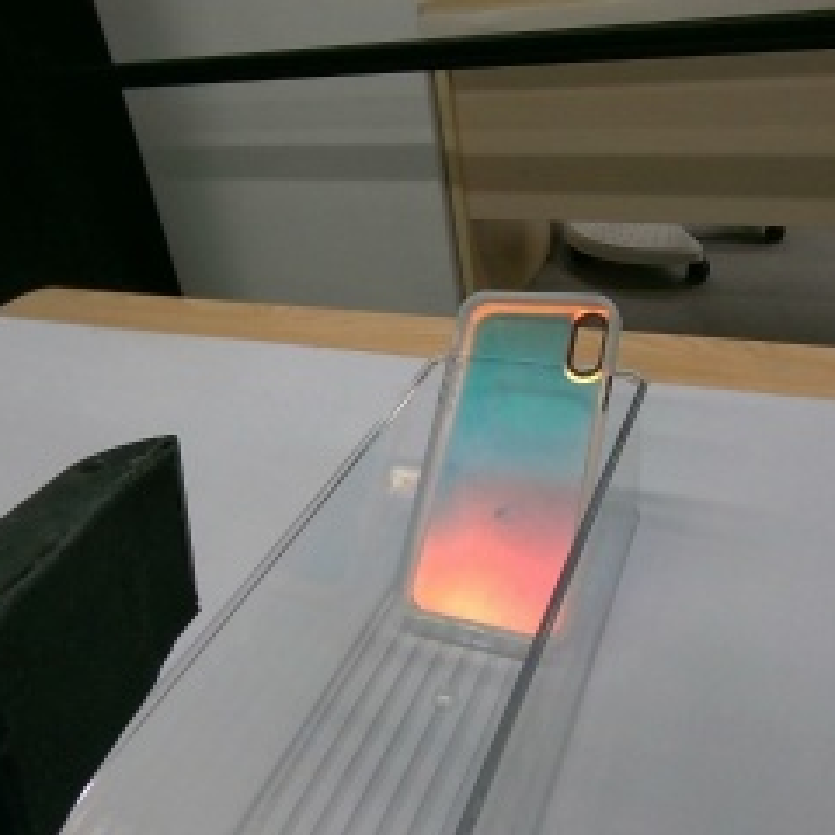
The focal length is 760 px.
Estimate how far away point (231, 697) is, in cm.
23.6
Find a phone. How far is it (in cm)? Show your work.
Pixel: (523, 401)
Edge pixels: (475, 629), (549, 292)
Size in the image = √((549 - 475)² + (629 - 292)²) = 345 px
Actual size ≈ 14.7 cm
Distance from the camera = focal length × actual size / size in the image = 760 × 14.7 / 345 = 32.4 cm
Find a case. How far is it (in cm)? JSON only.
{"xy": [332, 721], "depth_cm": 27.6}
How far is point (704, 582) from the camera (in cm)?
31.2
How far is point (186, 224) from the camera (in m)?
1.852
